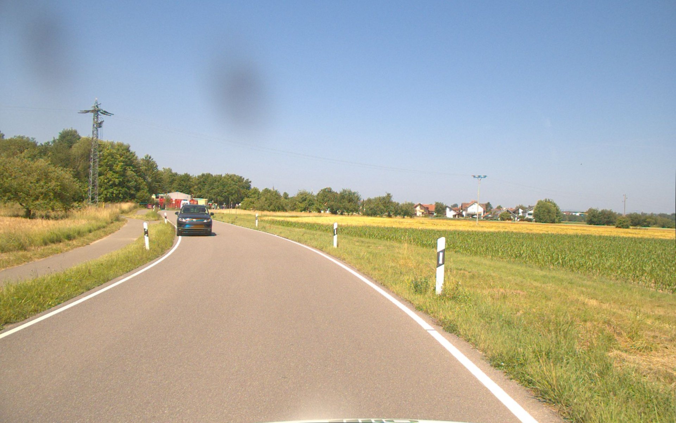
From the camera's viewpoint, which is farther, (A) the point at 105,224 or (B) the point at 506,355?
(A) the point at 105,224

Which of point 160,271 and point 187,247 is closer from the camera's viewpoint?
point 160,271

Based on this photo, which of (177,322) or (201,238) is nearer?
(177,322)

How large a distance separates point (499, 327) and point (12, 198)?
4737cm

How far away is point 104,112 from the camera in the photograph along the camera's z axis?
7147 centimetres

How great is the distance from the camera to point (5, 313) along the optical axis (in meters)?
8.16

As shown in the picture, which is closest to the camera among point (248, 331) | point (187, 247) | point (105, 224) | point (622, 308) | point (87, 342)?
point (87, 342)

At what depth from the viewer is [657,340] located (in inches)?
371

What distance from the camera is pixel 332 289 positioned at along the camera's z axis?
11.0 metres

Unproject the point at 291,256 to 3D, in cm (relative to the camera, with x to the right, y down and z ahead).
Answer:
(-172, 154, 1885)

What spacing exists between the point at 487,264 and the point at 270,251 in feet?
33.4

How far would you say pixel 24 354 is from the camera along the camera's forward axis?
19.9 ft

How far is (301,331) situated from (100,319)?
3.07 meters

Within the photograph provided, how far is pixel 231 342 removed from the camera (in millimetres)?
6602

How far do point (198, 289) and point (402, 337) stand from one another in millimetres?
5363

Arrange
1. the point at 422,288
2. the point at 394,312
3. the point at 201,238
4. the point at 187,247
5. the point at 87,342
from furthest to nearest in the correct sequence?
1. the point at 201,238
2. the point at 187,247
3. the point at 422,288
4. the point at 394,312
5. the point at 87,342

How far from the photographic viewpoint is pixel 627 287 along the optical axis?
714 inches

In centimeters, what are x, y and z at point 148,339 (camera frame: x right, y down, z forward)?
(-234, 150, 682)

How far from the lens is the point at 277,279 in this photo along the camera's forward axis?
504 inches

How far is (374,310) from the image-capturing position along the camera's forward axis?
8.66 metres

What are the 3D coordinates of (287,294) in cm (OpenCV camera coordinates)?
(-104, 151, 1052)

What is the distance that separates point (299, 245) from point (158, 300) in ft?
49.9

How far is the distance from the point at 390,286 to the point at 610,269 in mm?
14799
